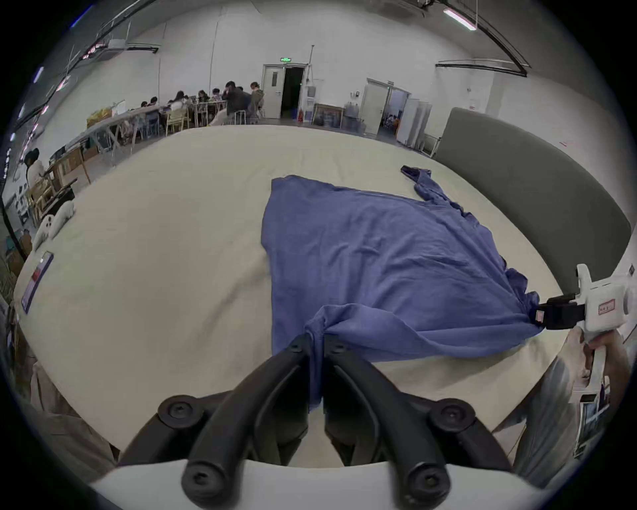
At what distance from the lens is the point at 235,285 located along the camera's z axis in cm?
18.3

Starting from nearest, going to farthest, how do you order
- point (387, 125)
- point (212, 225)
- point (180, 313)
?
point (180, 313) < point (212, 225) < point (387, 125)

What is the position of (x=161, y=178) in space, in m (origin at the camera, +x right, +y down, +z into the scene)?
(-0.407, -0.201, 0.349)

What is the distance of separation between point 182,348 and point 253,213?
0.214 meters

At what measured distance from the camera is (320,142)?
0.729 meters

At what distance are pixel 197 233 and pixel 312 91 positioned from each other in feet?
23.222

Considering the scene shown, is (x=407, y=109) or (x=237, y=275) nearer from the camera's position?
(x=237, y=275)

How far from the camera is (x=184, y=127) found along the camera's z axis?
341.1 cm

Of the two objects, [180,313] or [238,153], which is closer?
[180,313]

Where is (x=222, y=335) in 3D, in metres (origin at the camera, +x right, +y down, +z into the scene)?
(-0.086, 0.071, 0.145)

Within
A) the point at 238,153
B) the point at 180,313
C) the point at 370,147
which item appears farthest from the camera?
the point at 370,147

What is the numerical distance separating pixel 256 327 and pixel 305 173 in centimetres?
37.4

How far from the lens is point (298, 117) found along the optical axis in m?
5.421

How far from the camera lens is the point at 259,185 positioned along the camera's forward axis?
35.1 centimetres

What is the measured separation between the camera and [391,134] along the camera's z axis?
6706 millimetres

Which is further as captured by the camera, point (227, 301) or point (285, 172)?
point (285, 172)

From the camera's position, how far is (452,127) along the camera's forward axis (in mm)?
952

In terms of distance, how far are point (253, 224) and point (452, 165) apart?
1.459 m

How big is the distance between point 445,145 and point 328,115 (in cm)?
557.5

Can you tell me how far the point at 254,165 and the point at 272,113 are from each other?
23.271ft

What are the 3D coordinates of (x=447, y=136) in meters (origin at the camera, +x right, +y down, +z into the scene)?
(0.981, -0.912, 1.031)

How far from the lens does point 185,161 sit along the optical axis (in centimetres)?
43.8

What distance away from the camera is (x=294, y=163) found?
470 mm
